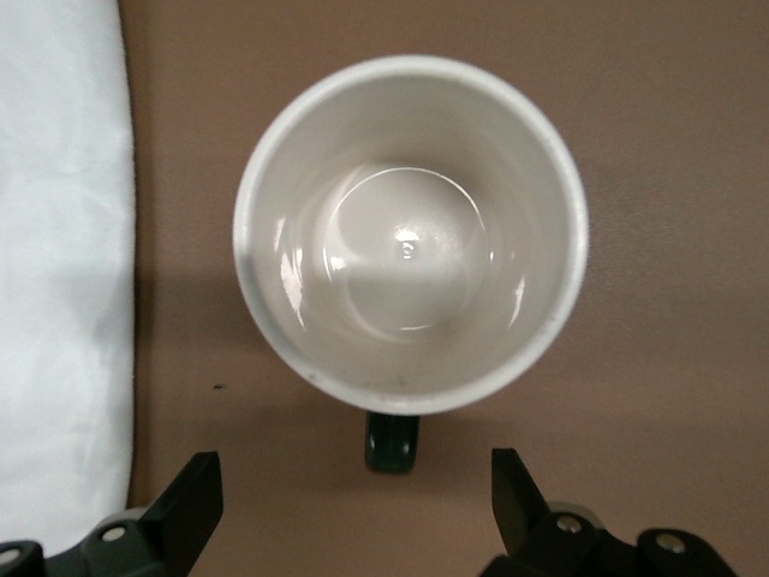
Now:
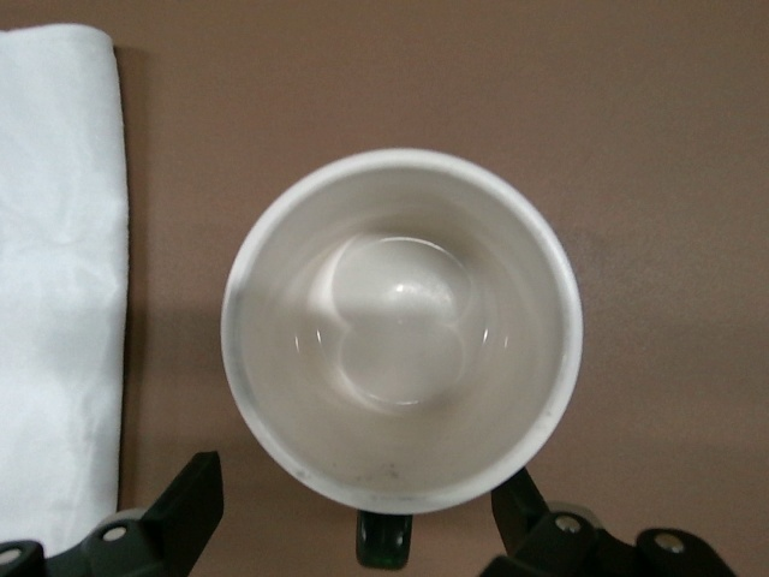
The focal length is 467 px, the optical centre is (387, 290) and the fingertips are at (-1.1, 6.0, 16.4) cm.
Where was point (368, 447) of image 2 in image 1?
[375, 364]
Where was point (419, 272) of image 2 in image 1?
[426, 203]
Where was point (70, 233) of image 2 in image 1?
[75, 163]
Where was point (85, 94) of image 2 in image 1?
[84, 17]
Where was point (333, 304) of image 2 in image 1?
[340, 238]
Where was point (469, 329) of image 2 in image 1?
[474, 259]
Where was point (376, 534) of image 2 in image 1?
[384, 442]
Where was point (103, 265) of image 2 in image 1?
[111, 195]
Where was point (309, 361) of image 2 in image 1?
[317, 290]
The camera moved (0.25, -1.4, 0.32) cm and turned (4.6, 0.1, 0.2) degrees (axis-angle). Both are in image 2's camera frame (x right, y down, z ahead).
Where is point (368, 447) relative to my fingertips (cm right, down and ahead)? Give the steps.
In image 1: (375, 364)
Lens distortion: small
Without the rotation = (375, 364) rotated by (-4.6, -0.1, -0.2) degrees = (374, 403)
Shift in y = 403 - 447 = -44 px
Pixels from centre = 403 - 290 = 113 px
Depth = (focal length × move down - pixels from centre × move ahead) / shift = (467 × (-1.4) - 113 × 0.32) / (-44) = (-653.8 - 36.16) / (-44) = -689.96 / (-44) = 15.7 cm
Right of the camera = (x - centre x) × depth / focal length = (368 - 387) × 15.7 / 467 = -0.6 cm
Down from the camera = (y - centre y) × depth / focal length = (447 - 290) × 15.7 / 467 = 5.3 cm
From the fingertips = (right, down, depth) - fingertips = (-0.6, 5.3, 15.7) - (-1.1, 6.0, 16.4) = (0.5, -0.7, -0.7) cm
Between the fingers? yes
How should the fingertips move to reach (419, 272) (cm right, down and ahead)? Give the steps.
In image 1: (426, 203)
Lens distortion: small
Without the rotation = (426, 203) rotated by (-4.6, -0.1, -0.2) degrees = (424, 241)
Shift in y = 241 - 272 = -31 px
Pixels from centre = 241 - 290 = -49 px
Depth = (focal length × move down - pixels from centre × move ahead) / shift = (467 × (-1.4) - (-49) × 0.32) / (-31) = (-653.8 - (-15.68)) / (-31) = -638.12 / (-31) = 20.6 cm
Right of the camera = (x - centre x) × depth / focal length = (419 - 387) × 20.6 / 467 = 1.4 cm
Down from the camera = (y - centre y) × depth / focal length = (272 - 290) × 20.6 / 467 = -0.8 cm
From the fingertips = (right, down, depth) - fingertips = (1.4, -0.8, 20.6) - (-1.1, 6.0, 16.4) = (2.5, -6.8, 4.2) cm
Between the fingers? no
